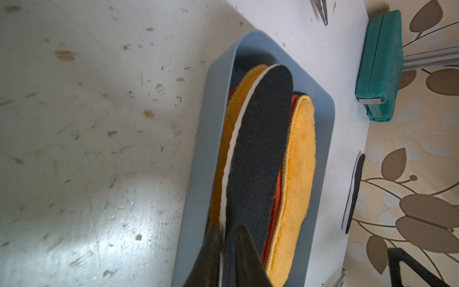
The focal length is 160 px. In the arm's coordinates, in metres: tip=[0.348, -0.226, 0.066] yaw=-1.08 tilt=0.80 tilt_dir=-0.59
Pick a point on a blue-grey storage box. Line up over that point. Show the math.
Blue-grey storage box: at (225, 76)
Going straight down, the gripper lands at: (227, 232)
Offset right in the image ≈ 0.007 m
Offset up in the image ≈ 0.088 m
Image right, in the arm's axes = (cos(yaw), sin(yaw)) = (cos(-1.08), sin(-1.08)) = (0.471, -0.882)
Image up, in the arm's axes = (-sin(yaw), cos(yaw)) = (0.882, 0.471)
Move = offset right × image right + offset up × image up = 0.007 × (0.471, -0.882) + 0.088 × (0.882, 0.471) = (0.081, 0.035) m
New position = tip + move = (0.348, -0.226) + (0.081, 0.035) = (0.429, -0.191) m
Length of the move = √(0.081² + 0.035²) = 0.088 m
Lined up before the move (within 0.02 m)? 0.088 ≥ 0.02, so no
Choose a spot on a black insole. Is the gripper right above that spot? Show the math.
Black insole: at (257, 159)
Going straight down, the gripper lands at: (227, 232)
Offset right in the image ≈ 0.035 m
Offset up in the image ≈ 0.036 m
Image right, in the arm's axes = (cos(yaw), sin(yaw)) = (cos(-1.08), sin(-1.08)) = (0.471, -0.882)
Image up, in the arm's axes = (-sin(yaw), cos(yaw)) = (0.882, 0.471)
Move = offset right × image right + offset up × image up = 0.035 × (0.471, -0.882) + 0.036 × (0.882, 0.471) = (0.048, -0.014) m
New position = tip + move = (0.348, -0.226) + (0.048, -0.014) = (0.396, -0.240) m
Length of the move = √(0.048² + (-0.014)²) = 0.050 m
Lined up (within 0.02 m)? 0.050 ≥ 0.02, so no
